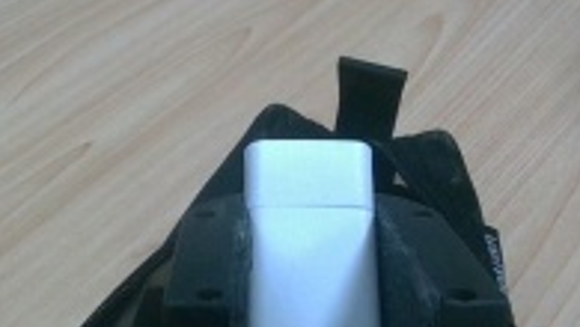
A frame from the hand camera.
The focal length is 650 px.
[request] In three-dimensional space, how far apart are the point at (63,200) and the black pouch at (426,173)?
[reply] ~14.6 centimeters
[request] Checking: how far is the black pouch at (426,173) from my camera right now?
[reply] I'd estimate 17.5 centimeters.
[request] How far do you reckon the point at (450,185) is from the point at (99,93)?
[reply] Best guess: 17.8 centimeters.
